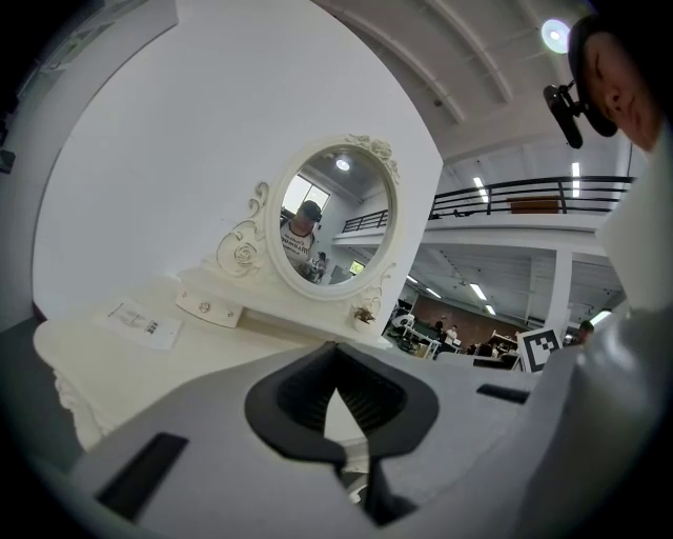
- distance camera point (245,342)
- Maybe 34.5cm.
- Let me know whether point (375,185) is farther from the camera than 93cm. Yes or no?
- No
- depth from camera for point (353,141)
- 50.1cm from the camera.
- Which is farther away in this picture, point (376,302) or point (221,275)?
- point (376,302)
